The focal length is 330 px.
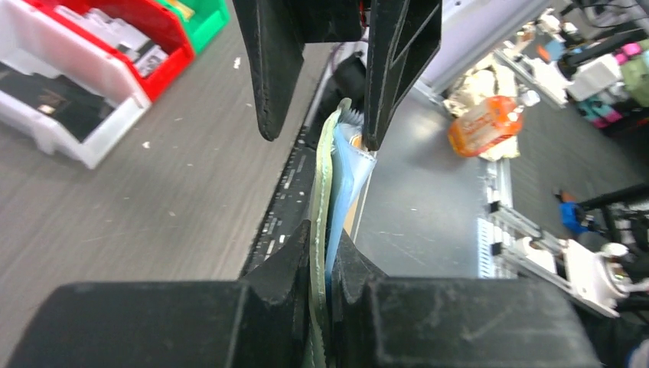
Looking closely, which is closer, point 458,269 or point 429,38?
point 429,38

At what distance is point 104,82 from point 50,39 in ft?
0.23

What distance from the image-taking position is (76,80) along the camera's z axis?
1.451 ft

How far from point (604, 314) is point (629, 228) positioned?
3500mm

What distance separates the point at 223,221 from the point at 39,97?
0.26 m

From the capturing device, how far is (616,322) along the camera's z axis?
87.3 centimetres

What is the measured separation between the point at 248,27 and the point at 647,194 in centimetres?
410.7

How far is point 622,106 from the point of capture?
4.09m

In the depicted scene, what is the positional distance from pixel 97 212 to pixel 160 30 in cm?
28.0

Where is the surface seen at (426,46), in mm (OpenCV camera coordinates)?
(56, -76, 179)

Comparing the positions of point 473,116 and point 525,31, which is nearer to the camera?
point 473,116

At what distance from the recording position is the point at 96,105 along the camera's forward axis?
1.374ft

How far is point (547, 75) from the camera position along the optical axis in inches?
50.65

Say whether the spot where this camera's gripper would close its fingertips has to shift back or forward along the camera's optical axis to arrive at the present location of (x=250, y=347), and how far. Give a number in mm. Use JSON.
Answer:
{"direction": "back", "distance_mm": 114}

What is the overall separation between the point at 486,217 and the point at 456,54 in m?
0.41

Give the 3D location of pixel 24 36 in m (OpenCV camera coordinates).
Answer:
(-0.370, -0.184, 0.404)

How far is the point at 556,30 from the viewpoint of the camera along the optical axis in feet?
3.59

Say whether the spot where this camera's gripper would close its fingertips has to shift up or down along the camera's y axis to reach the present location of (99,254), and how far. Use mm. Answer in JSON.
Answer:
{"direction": "down", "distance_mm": 61}

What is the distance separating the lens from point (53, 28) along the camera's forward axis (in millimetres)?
383

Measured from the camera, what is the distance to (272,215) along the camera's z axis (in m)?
0.51

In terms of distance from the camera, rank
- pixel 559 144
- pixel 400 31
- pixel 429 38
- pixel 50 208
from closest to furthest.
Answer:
pixel 400 31 → pixel 429 38 → pixel 50 208 → pixel 559 144

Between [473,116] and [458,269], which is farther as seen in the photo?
[473,116]

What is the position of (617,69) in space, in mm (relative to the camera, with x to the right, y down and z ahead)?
(3535, -1406, 3949)

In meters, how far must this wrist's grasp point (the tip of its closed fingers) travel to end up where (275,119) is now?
0.06

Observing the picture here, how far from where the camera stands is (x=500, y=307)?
3.2cm

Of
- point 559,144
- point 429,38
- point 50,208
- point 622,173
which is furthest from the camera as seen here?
point 622,173

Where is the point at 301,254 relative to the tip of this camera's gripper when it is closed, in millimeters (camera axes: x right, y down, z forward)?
(-5, 3, -49)
